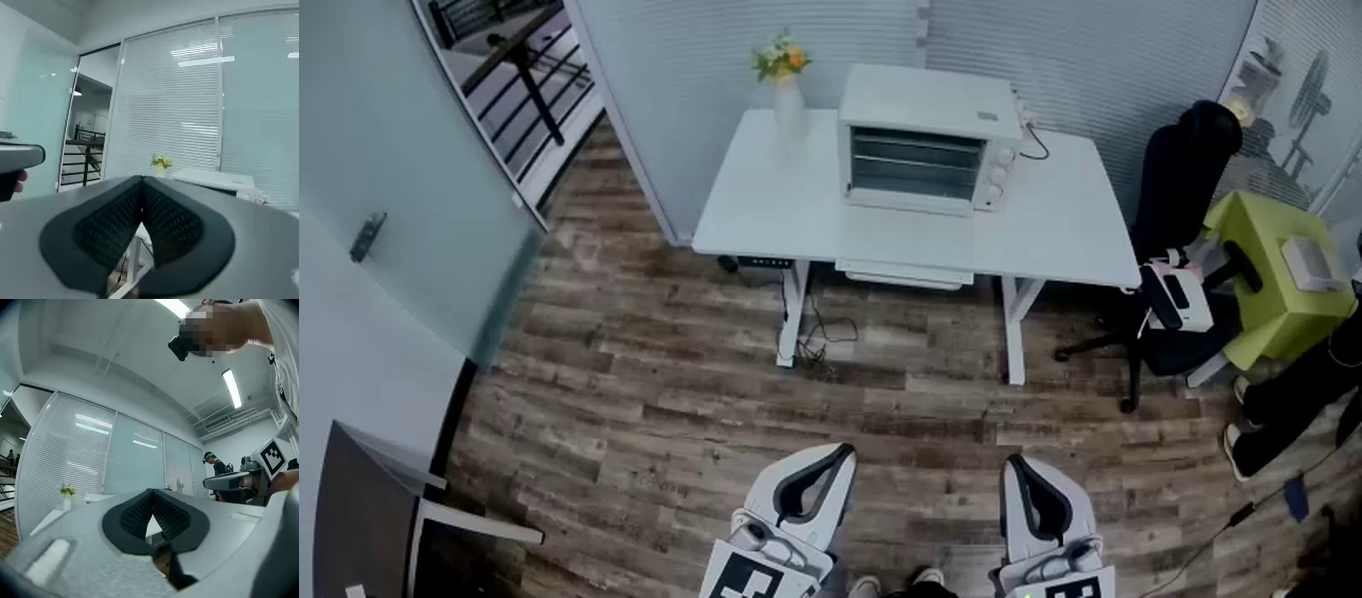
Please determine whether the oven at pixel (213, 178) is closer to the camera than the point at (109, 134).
yes
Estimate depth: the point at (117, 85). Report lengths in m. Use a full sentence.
The camera sees the point at (117, 85) at a depth of 1.62 metres.
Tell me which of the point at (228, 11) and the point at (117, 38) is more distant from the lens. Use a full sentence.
Ranking the point at (228, 11) and the point at (117, 38) by depth, the farther comes out as the point at (117, 38).
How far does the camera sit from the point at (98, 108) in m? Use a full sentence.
Along the camera's viewing axis, the point at (98, 108) is 2.79 metres out.
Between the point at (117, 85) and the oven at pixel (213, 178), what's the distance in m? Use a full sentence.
The estimated distance from the oven at pixel (213, 178) to the point at (117, 85) is 1.33 metres.
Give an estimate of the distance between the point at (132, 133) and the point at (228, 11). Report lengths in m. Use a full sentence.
The real-world distance between the point at (132, 133) and the point at (228, 11) is approximately 1.44 metres.
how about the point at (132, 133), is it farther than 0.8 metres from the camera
yes
